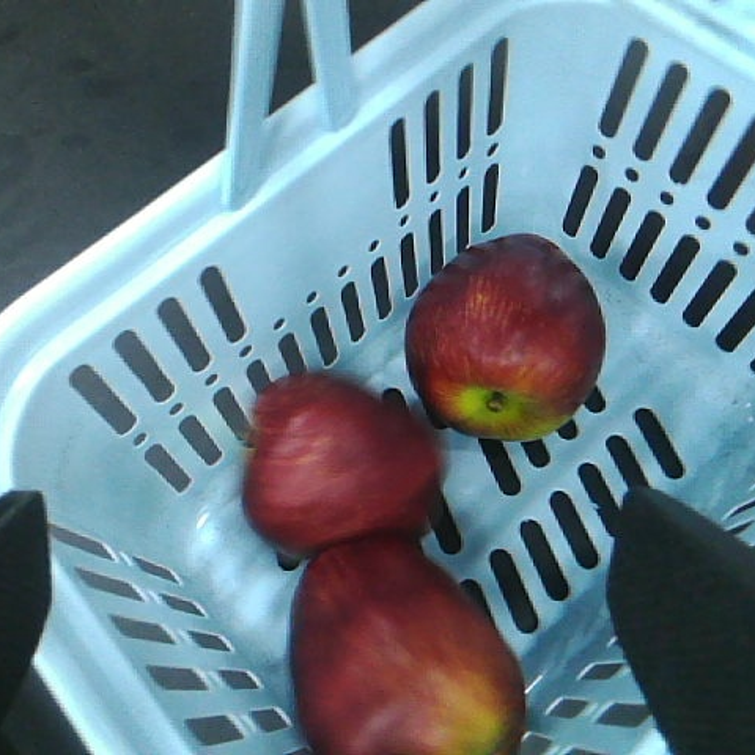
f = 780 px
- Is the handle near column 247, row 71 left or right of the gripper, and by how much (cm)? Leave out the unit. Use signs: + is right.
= -1.9
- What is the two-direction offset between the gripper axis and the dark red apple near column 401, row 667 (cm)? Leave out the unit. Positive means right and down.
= [2.1, 9.7]
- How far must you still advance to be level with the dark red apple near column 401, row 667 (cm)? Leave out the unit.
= 7.8
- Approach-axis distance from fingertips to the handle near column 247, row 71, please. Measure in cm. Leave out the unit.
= 9.0
